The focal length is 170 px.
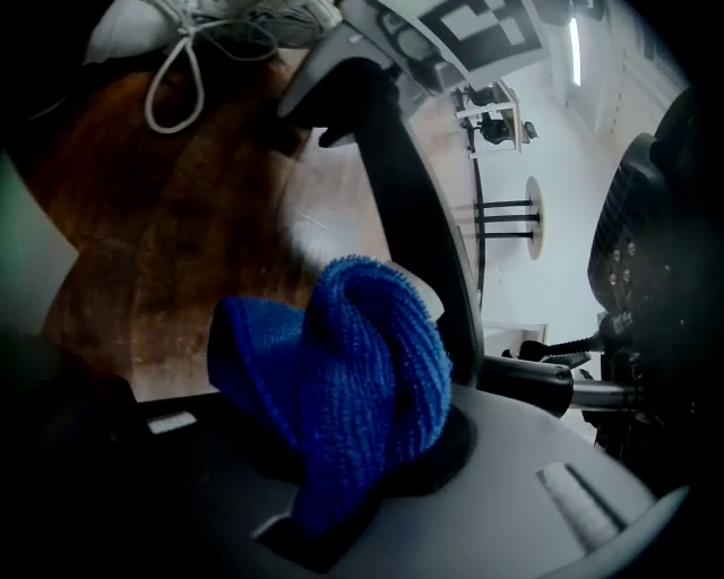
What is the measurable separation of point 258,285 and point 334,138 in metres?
0.16

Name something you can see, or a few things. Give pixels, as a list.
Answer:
- white lace-up shoe (192, 23)
- bunched bright blue microfibre cloth (339, 373)

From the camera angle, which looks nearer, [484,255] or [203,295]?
[203,295]

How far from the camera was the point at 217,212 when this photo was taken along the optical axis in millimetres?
111

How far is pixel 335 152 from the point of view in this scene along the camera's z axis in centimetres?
19.7

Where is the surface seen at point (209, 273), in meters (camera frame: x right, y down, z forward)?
(-0.121, -0.009, 0.111)

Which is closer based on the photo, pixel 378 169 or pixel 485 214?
pixel 378 169

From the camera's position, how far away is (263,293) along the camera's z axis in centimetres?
14.8

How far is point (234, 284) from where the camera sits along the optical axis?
0.13 metres

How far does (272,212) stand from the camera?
0.15 meters

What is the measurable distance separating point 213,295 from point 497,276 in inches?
102.95

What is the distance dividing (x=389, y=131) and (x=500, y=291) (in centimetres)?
254.1

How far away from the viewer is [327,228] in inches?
7.88

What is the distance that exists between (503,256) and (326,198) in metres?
2.53

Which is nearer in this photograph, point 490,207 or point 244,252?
point 244,252

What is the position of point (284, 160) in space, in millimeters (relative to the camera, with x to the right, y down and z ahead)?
(-80, -131, 148)

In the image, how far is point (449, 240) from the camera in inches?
4.00

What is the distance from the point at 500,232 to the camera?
178.9 centimetres
